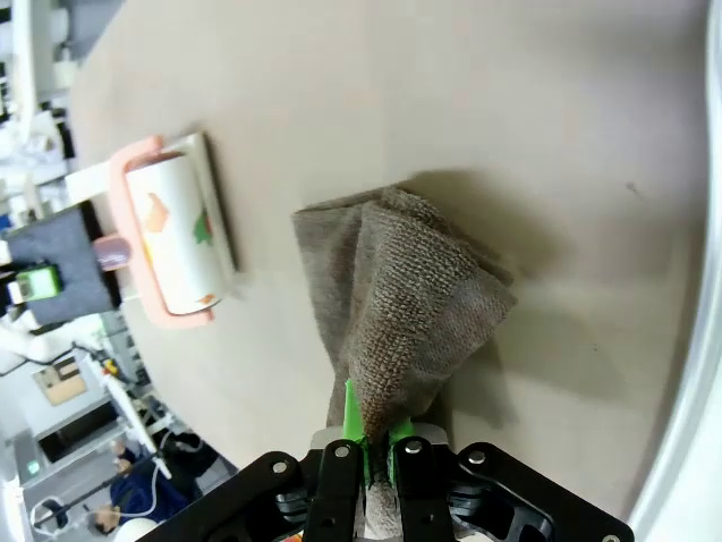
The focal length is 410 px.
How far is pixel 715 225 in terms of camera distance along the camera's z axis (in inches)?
3.74

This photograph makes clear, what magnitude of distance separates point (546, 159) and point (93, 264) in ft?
0.952

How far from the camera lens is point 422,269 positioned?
0.380ft

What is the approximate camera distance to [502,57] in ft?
0.415

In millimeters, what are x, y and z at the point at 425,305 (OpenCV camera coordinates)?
(18, 10, 116)

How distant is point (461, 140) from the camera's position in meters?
0.150

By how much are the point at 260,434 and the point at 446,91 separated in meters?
0.385

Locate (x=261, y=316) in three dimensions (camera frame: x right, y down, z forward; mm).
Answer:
(-75, 34, 304)

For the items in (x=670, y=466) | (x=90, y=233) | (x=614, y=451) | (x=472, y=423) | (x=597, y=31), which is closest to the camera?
(x=597, y=31)

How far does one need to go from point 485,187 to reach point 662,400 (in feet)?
0.368

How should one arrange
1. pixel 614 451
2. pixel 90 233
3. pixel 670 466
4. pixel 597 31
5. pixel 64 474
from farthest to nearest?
pixel 64 474 > pixel 90 233 > pixel 614 451 > pixel 670 466 > pixel 597 31

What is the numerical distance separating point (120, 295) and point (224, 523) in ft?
0.869

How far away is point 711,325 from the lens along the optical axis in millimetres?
104

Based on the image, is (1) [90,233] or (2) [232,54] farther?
(1) [90,233]

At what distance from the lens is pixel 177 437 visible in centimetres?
219.8

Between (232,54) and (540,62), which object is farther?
(232,54)

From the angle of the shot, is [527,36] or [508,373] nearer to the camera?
[527,36]

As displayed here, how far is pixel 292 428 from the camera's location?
34.6 centimetres

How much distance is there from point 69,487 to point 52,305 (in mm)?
5174

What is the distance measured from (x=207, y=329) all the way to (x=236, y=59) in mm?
261

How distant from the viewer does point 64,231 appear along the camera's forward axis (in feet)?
0.806

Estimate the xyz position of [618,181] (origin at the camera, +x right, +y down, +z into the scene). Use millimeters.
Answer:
(85, -30, 117)

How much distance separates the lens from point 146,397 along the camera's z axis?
1.985 meters
